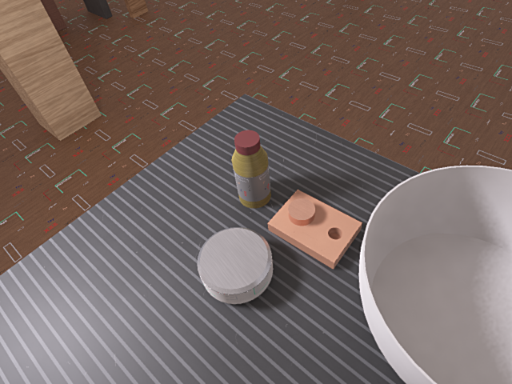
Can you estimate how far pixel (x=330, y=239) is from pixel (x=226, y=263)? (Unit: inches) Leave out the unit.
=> 5.0
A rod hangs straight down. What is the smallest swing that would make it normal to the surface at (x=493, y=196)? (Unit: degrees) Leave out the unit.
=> 82
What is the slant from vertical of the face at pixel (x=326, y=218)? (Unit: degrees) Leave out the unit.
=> 90
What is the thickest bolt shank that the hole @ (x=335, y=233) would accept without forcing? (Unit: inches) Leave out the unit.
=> 0.7
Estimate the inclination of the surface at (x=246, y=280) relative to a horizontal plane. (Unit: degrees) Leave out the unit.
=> 1
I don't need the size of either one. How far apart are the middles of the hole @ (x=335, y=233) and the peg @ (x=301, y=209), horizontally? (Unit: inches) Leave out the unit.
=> 1.9
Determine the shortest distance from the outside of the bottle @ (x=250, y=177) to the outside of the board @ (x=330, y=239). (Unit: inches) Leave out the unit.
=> 1.1
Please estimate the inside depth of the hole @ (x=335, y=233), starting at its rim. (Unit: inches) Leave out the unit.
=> 0.5
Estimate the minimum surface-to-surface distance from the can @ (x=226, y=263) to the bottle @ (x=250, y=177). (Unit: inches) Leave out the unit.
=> 2.0
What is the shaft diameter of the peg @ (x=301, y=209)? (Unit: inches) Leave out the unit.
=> 1.3
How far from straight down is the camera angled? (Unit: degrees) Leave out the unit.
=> 40
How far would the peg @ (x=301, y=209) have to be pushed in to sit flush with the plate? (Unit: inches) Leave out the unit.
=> 0.5
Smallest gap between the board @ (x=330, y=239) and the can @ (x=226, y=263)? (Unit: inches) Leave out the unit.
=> 1.0
